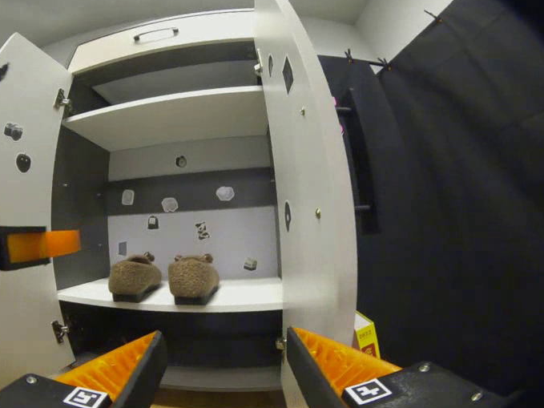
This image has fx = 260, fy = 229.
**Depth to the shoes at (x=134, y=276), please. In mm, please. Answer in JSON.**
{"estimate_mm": 391}

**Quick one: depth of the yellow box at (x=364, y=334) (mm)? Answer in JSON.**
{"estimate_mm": 426}

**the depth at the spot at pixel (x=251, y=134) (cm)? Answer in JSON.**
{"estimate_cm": 71.1}

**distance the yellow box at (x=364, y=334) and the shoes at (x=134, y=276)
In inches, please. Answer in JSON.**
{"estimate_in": 18.2}

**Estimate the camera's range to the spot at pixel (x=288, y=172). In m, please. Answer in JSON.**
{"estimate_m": 0.295}

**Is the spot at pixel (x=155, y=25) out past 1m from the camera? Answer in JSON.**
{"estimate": false}

